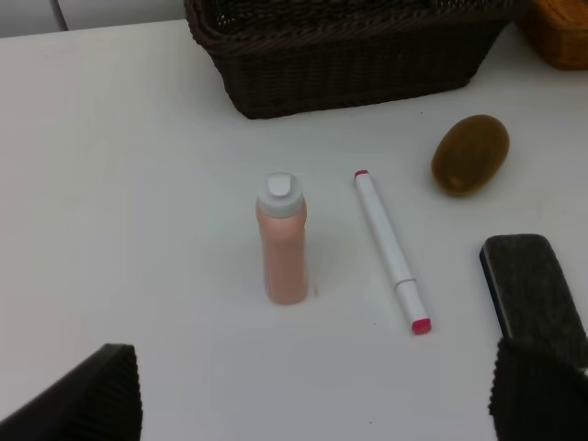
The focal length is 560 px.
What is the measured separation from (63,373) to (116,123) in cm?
25.5

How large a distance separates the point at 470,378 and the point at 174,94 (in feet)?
1.288

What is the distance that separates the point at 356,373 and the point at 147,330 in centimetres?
15.8

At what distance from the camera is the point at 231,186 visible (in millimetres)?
504

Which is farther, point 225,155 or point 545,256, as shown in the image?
point 225,155

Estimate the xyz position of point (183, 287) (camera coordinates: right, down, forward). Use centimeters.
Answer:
(-9.2, 5.0, 44.3)

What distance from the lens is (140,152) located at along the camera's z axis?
52.8 cm

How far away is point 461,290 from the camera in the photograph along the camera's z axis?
0.440m

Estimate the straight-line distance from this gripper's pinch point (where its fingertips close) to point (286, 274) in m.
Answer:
0.274

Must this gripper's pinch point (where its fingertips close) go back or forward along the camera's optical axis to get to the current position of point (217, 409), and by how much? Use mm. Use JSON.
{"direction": "forward", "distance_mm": 262}

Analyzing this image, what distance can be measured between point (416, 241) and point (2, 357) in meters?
0.330

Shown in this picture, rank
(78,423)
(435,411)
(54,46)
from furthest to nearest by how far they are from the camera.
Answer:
(54,46) > (435,411) > (78,423)

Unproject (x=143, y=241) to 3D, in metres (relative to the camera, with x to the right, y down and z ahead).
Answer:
(-0.130, 0.014, 0.468)

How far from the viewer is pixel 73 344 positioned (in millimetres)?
415

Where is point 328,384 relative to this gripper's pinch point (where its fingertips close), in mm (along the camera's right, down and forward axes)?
(18, 83, 272)

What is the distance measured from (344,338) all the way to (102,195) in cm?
25.0

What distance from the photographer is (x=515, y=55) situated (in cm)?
61.3

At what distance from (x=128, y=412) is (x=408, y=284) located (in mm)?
331

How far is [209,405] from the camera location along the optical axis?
387 mm

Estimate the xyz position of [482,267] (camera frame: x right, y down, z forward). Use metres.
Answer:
(0.147, 0.035, 0.447)

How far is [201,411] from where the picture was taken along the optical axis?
38.5 cm

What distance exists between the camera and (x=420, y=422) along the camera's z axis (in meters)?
0.380

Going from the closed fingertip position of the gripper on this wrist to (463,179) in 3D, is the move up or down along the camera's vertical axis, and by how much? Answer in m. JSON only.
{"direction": "up", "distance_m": 0.067}

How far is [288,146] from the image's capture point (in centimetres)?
53.3

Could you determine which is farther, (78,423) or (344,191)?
(344,191)

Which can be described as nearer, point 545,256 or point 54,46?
point 545,256

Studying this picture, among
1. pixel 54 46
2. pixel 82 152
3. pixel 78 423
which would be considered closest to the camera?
pixel 78 423
